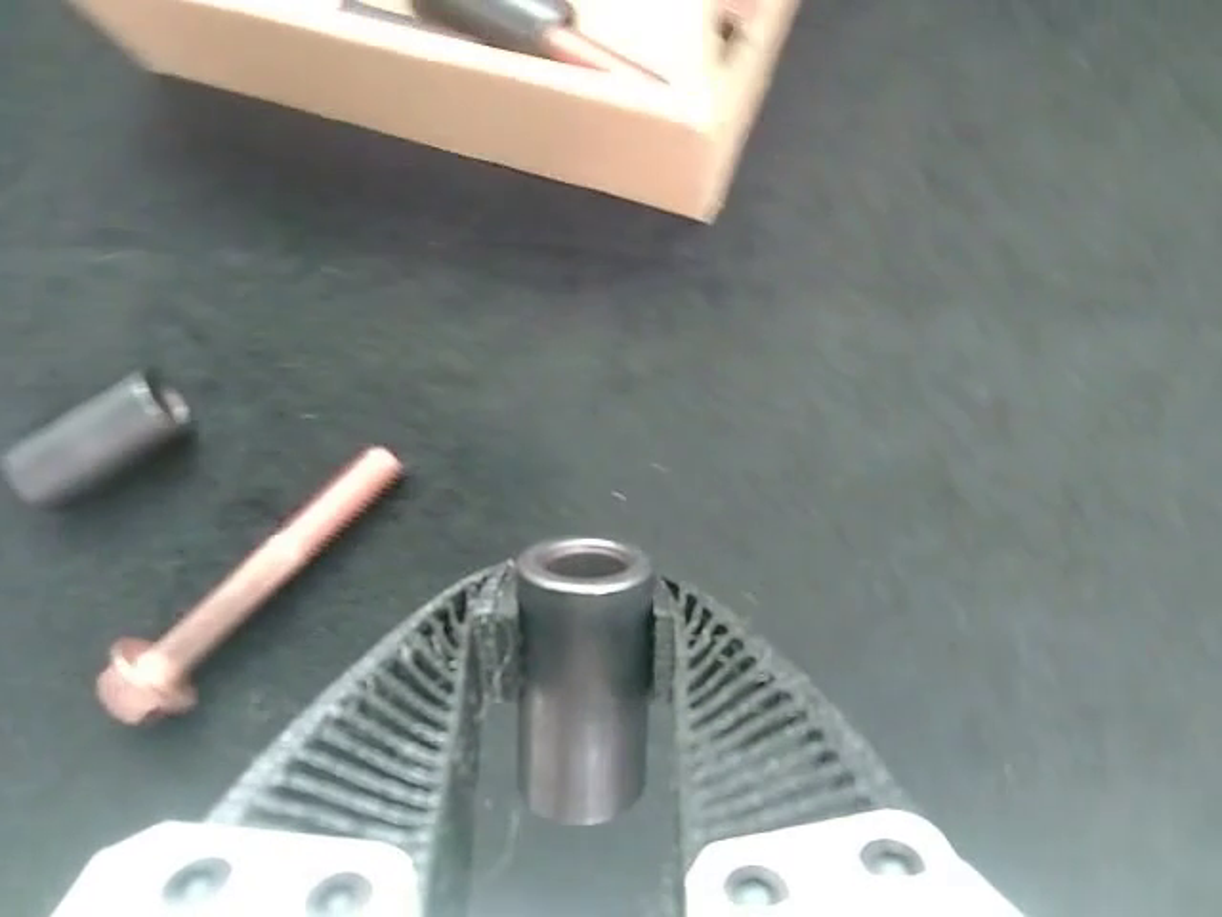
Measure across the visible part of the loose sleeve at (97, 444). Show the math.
Real size ≈ 1.8 cm
Endpoints: (76, 405), (114, 474)
Size in pixels = √((114 - 76)² + (474 - 405)²) = 79 px
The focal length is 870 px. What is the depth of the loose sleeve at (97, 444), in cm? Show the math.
Depth = focal length × real size / size in pixels = 870 × 1.8 / 79 = 19.8 cm
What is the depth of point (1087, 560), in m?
0.184
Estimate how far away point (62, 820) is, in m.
0.202
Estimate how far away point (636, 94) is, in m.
0.166
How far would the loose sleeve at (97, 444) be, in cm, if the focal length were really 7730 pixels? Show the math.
Depth = focal length × real size / size in pixels = 7730 × 1.8 / 79 = 176.1 cm
